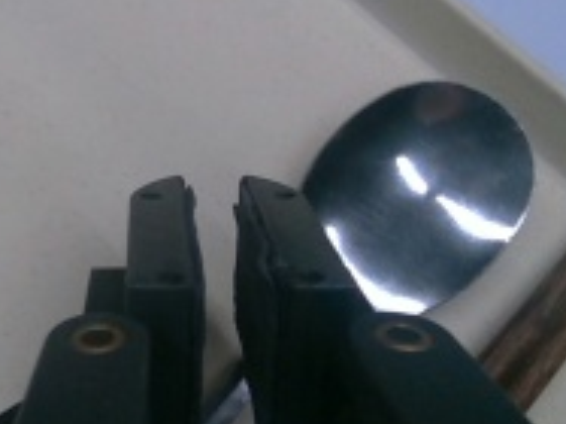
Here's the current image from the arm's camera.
The scene depth at the spot at pixel <283, 13> is 147mm.
A straight line from the spot at pixel <240, 116> to the spot at pixel <279, 192> would be 42mm long.
The camera is separated from the spot at pixel <37, 28> by 132mm.
